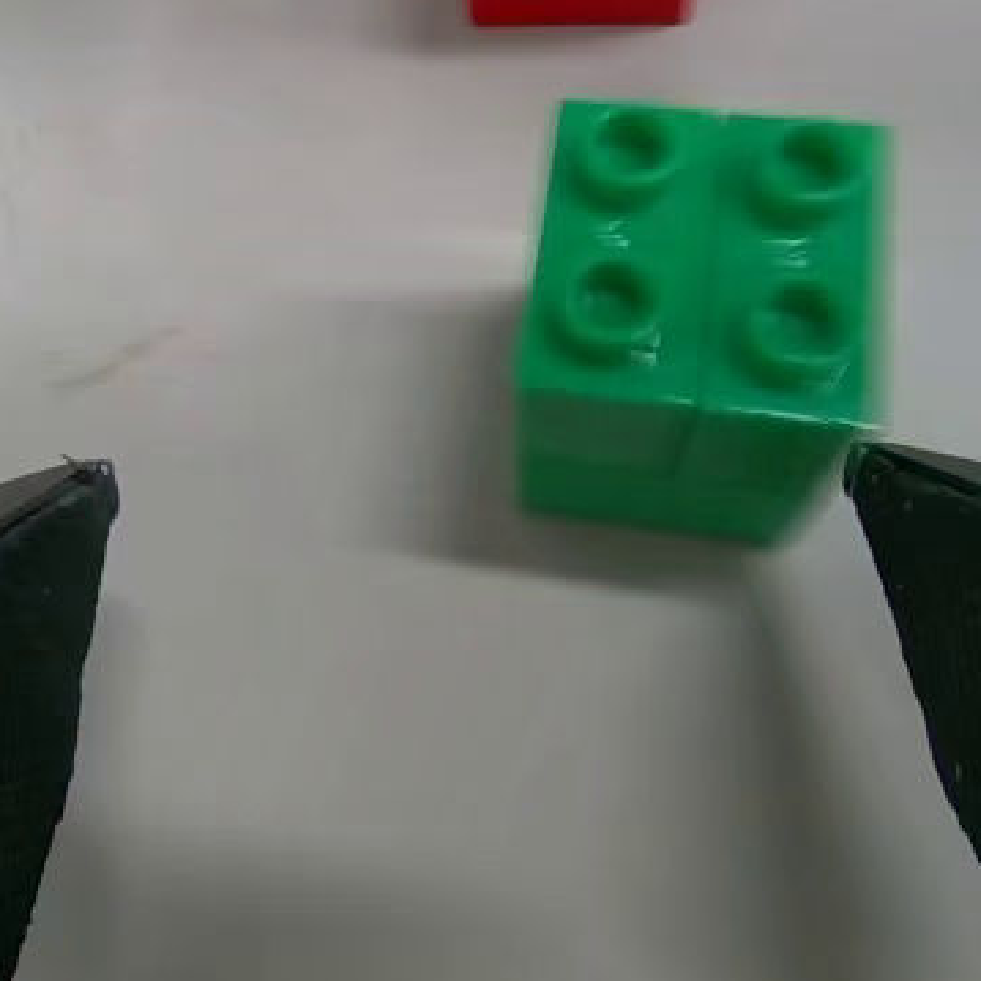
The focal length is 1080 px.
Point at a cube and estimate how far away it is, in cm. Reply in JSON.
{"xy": [706, 310], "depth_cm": 10.2}
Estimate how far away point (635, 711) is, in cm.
11.8
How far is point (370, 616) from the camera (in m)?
0.126
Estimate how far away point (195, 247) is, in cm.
14.9
